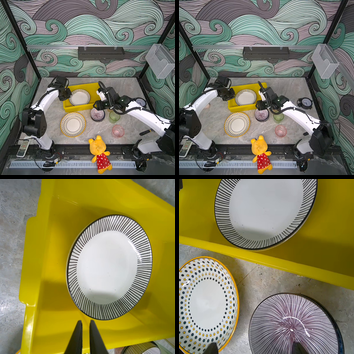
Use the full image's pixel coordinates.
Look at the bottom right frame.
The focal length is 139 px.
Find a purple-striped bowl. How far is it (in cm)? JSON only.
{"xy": [291, 332], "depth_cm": 22.1}
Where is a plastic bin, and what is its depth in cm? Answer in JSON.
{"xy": [285, 268], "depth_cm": 18.1}
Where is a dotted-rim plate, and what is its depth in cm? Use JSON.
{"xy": [202, 307], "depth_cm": 33.6}
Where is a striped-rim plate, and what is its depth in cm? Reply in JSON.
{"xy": [265, 196], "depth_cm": 28.8}
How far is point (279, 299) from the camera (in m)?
0.202
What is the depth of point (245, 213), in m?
0.301
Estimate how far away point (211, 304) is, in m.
0.328
